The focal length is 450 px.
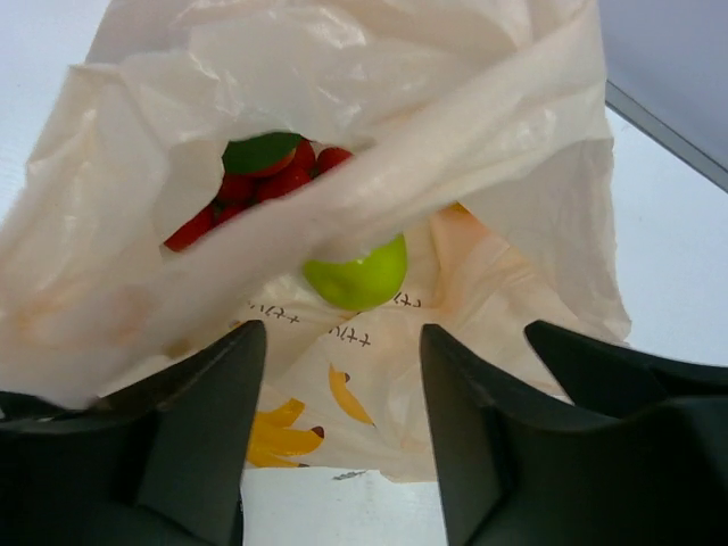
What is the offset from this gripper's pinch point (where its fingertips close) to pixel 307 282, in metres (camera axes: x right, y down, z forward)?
(-0.030, -0.015, 0.157)

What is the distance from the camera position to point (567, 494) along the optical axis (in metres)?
0.051

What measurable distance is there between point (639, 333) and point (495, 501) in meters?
0.516

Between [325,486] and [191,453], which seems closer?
[191,453]

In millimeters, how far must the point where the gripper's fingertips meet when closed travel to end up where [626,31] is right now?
432

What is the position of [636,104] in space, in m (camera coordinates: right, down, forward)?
(0.313, -0.199, 0.496)

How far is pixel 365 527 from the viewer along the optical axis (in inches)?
13.70

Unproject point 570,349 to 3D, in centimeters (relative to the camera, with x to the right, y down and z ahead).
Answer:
(10.8, 3.6, 22.6)

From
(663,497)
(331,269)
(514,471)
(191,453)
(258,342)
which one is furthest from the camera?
(331,269)

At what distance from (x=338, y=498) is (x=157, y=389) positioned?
0.292m

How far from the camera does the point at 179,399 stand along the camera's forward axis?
8.2 cm

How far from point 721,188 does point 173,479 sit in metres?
0.721

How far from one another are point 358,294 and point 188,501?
217 millimetres

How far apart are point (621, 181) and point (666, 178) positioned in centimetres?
7.9

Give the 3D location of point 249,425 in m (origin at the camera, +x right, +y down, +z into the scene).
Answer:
(-0.032, 0.043, 0.130)

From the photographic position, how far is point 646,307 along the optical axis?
19.69 inches

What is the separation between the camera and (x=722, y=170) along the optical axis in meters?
0.566

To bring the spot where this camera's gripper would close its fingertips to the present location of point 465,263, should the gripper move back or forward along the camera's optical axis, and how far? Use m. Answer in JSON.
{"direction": "forward", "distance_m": 0.174}

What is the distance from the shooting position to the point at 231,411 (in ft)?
0.369

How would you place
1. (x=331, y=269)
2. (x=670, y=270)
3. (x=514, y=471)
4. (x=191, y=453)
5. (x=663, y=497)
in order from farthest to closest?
1. (x=670, y=270)
2. (x=331, y=269)
3. (x=191, y=453)
4. (x=514, y=471)
5. (x=663, y=497)

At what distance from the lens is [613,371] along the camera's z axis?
208mm

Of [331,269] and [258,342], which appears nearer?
[258,342]

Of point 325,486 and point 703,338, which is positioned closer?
point 325,486

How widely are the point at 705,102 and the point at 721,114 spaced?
2.8 cm

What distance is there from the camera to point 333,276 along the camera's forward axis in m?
0.288

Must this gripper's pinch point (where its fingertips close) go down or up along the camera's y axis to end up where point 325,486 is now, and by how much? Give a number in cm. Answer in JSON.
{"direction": "down", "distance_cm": 14.0}

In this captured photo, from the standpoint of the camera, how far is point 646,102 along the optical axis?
48.7 centimetres
